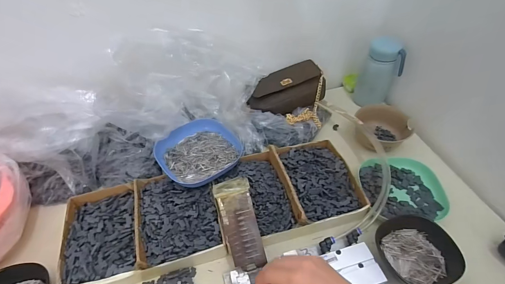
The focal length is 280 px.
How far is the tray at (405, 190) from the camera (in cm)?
50.7
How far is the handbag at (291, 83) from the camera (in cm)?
61.7
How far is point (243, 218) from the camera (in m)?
0.409
